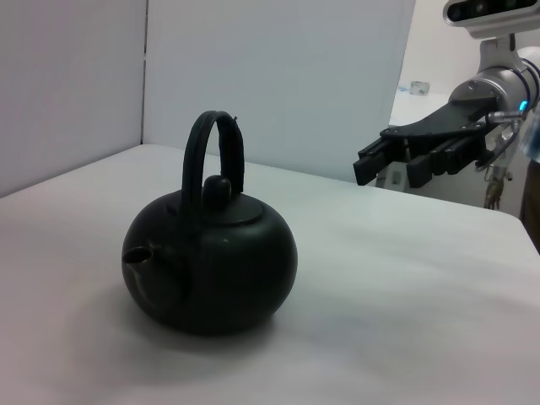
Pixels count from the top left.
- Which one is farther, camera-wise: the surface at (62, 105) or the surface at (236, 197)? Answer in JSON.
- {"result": "surface at (62, 105)"}
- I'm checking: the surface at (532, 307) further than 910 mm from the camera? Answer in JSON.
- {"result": false}
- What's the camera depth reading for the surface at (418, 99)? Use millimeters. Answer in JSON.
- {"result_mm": 2209}
